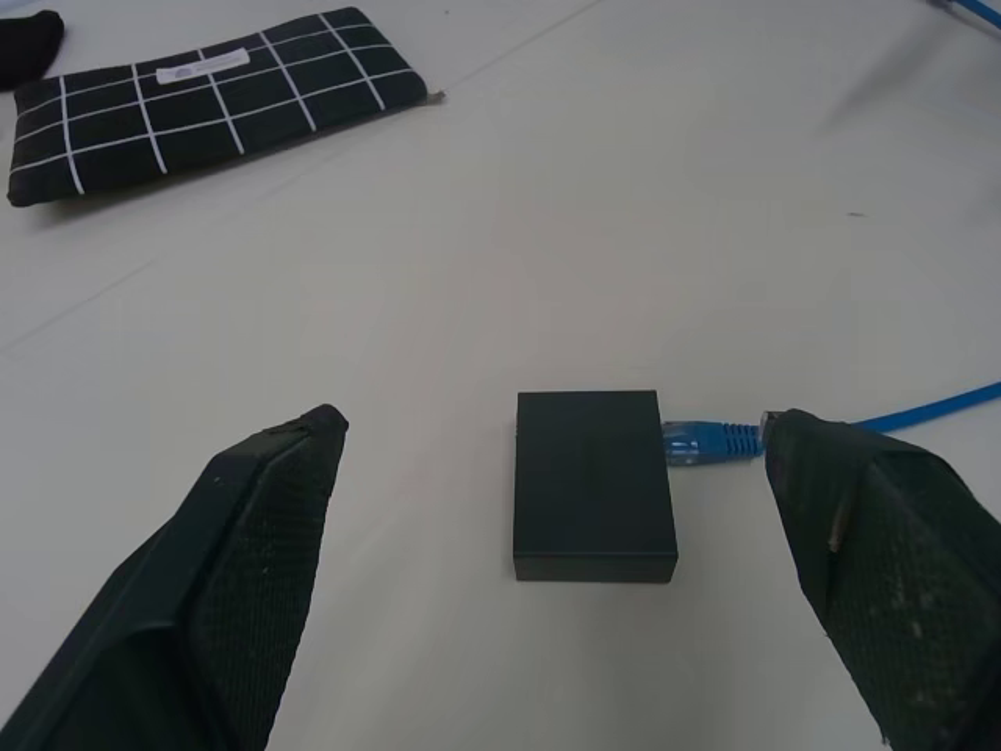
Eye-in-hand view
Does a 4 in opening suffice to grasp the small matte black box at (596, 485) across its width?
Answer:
Yes
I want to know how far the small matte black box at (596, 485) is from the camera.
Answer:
6.9 in
